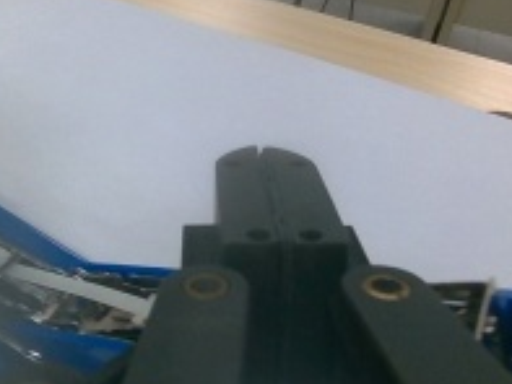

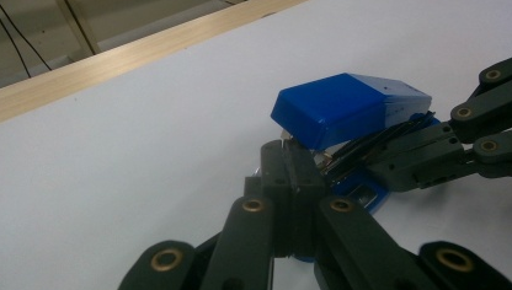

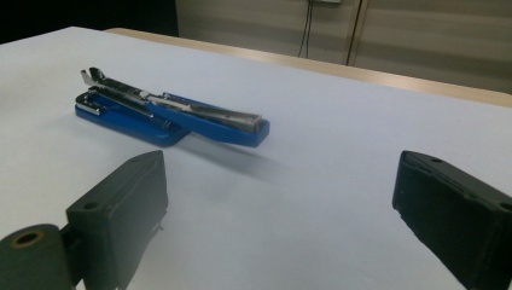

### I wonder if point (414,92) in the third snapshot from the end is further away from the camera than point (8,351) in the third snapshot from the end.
yes

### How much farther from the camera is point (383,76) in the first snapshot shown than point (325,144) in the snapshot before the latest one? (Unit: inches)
9.7 inches

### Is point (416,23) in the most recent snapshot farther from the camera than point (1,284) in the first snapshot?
yes

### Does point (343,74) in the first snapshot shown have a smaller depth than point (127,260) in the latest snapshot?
no

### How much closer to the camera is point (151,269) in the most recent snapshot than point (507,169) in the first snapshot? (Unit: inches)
3.9 inches

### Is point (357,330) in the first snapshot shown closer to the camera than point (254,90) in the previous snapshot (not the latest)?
yes

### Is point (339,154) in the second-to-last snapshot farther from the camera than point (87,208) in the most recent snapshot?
yes

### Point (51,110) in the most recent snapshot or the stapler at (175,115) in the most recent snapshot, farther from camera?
point (51,110) in the most recent snapshot

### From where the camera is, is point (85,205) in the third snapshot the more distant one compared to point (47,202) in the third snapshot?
no

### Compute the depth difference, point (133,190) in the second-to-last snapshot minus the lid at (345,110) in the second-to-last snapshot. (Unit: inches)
2.6 inches

